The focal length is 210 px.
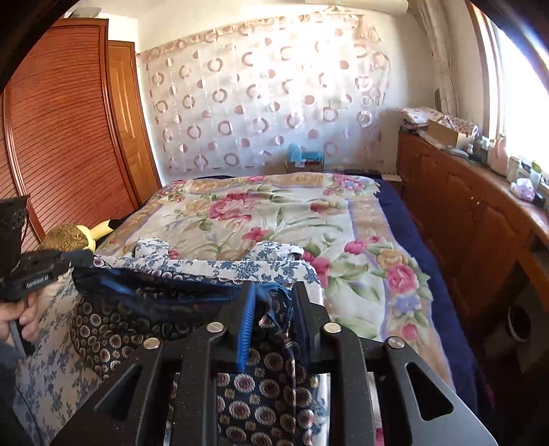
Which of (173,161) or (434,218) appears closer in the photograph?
(434,218)

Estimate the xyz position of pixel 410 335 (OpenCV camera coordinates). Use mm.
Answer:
(332, 245, 391)

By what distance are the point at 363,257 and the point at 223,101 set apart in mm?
1650

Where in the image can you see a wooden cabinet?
[463,220]

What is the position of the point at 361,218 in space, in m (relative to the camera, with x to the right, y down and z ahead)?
(0.359, -0.062, 0.815)

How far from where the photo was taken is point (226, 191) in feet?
3.727

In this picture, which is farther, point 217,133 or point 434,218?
point 217,133

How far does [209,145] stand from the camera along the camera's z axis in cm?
177.0

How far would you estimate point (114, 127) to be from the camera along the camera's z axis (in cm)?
85.0

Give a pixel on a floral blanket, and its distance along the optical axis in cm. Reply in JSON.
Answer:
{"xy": [275, 213], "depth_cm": 90.7}

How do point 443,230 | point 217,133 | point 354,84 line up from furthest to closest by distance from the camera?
point 217,133
point 354,84
point 443,230

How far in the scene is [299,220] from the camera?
0.841 m

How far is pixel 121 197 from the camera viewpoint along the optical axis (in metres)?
1.014

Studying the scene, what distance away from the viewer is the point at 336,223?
2.627ft

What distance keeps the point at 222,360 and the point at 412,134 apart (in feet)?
6.049

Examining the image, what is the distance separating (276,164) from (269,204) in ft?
3.179

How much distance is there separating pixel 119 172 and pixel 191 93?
103.0 centimetres

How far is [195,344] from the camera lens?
0.213 feet

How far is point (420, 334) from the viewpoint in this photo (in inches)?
15.15
